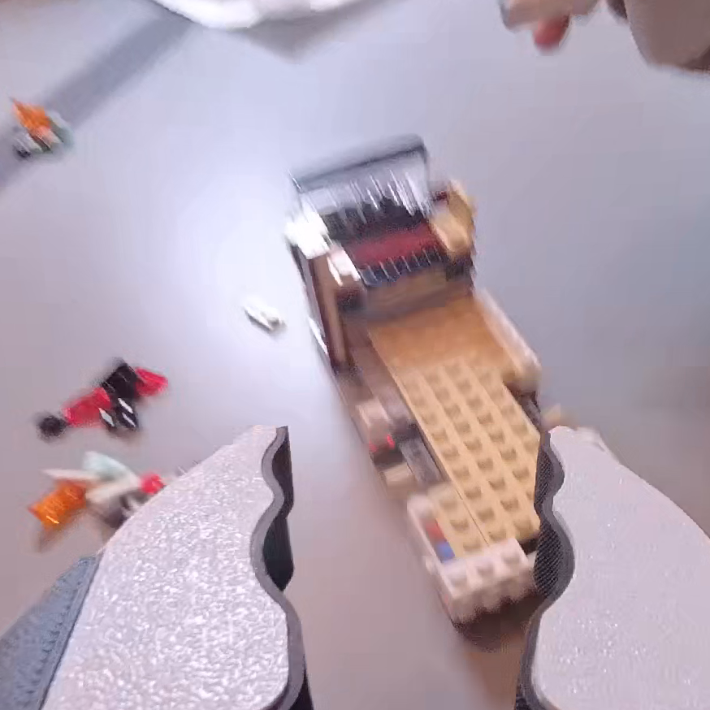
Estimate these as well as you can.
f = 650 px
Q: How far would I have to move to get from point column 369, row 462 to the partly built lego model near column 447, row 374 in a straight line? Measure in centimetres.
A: About 4.1 cm
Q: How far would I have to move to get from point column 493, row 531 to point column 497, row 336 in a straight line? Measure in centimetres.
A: About 7.8 cm
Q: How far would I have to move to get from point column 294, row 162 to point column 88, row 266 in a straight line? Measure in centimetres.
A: About 11.8 cm
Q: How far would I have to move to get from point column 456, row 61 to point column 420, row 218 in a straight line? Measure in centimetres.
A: About 23.7 cm
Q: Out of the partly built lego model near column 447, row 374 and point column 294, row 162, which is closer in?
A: The partly built lego model near column 447, row 374
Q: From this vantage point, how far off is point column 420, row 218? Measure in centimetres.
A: About 24.2 cm
